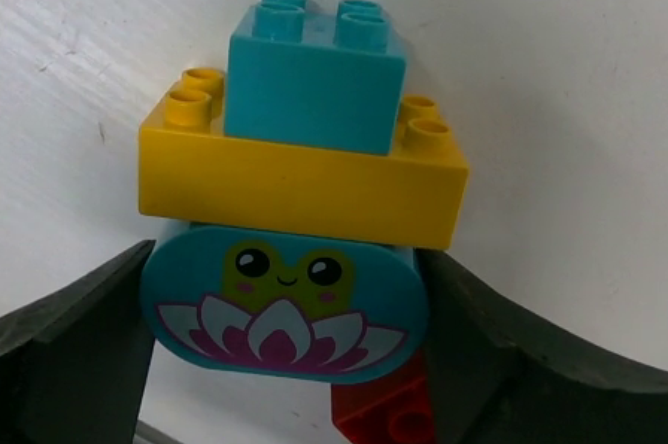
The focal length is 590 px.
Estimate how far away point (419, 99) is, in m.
0.128
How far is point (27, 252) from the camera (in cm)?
15.8
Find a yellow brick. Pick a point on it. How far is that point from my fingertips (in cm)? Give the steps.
Where the fingertips would meet: pixel (286, 257), depth ~ 14.9 cm
Yellow brick: pixel (199, 175), depth ~ 10.6 cm
Ahead = object depth - fingertip depth = 10.6 - 14.9 = -4.3 cm
Right of the fingertips ~ -1.4 cm
Down from the fingertips ~ -2.0 cm
Straight-line distance = sqrt(ahead**2 + right**2 + down**2) = sqrt((-4.3)**2 + (-1.4)**2 + (-2.0)**2) = 4.9 cm
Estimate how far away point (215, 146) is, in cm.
10.3
